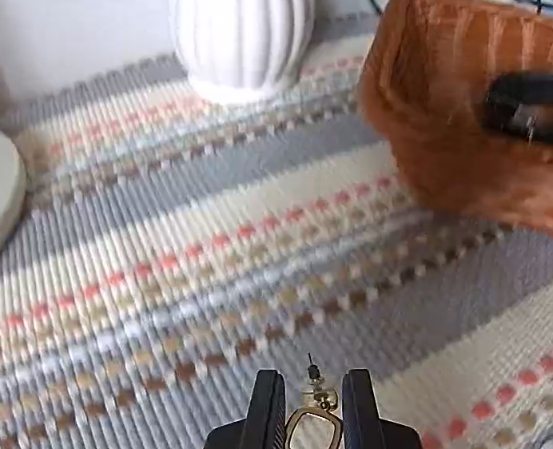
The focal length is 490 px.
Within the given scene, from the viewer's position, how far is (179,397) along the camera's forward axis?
17.2cm

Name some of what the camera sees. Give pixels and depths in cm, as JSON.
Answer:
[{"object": "gold earring", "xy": [313, 433], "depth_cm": 16.0}, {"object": "striped woven cloth", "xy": [136, 220], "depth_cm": 23.7}]

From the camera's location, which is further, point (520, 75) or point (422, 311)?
point (520, 75)

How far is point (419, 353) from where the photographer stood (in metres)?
0.182

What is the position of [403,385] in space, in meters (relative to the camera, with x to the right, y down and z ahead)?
(0.047, 0.060, 0.173)

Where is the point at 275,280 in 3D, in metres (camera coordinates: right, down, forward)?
(-0.001, 0.024, 0.210)

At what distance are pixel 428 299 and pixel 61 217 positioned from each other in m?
0.185

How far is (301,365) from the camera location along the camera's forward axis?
0.593ft

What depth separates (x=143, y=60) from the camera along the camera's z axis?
35.8 cm

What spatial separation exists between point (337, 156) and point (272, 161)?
0.118 feet

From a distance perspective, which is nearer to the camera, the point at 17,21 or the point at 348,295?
the point at 348,295

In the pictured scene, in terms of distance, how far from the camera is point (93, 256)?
221mm

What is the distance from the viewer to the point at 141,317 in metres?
0.196

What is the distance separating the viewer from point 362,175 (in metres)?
0.259

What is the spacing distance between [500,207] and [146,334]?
16.6cm

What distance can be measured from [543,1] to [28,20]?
554mm

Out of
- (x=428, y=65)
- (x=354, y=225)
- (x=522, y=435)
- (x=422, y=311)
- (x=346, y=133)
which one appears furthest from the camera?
(x=428, y=65)

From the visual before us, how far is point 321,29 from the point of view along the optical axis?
0.390m
